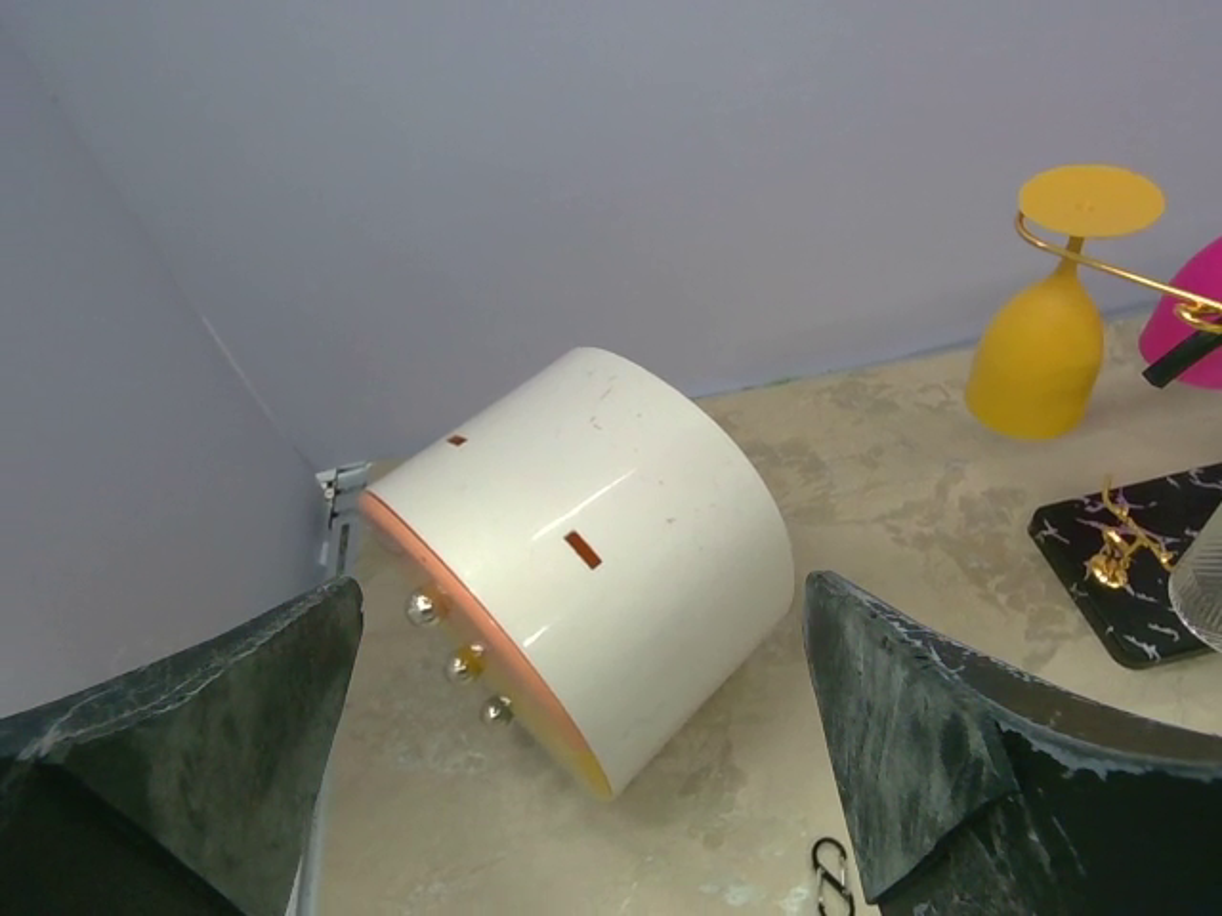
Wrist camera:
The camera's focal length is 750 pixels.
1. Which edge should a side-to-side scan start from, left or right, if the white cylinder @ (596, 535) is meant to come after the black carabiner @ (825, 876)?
right
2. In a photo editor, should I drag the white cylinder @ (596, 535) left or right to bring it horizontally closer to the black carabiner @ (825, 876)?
right
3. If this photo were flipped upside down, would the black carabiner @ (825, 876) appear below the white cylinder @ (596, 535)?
no
